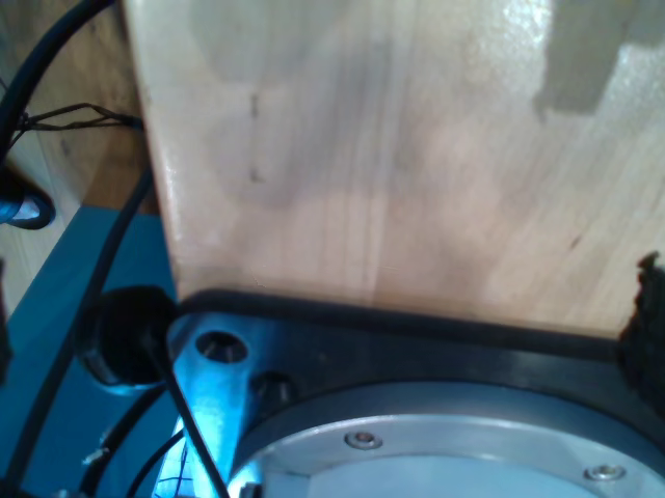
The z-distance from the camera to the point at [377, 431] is 5.5 in.
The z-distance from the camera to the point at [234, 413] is 6.4 in.
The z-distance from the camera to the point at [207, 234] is 5.0 in.
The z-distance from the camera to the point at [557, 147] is 4.1 in.
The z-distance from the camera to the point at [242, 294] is 5.4 in.
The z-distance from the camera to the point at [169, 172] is 4.6 in.
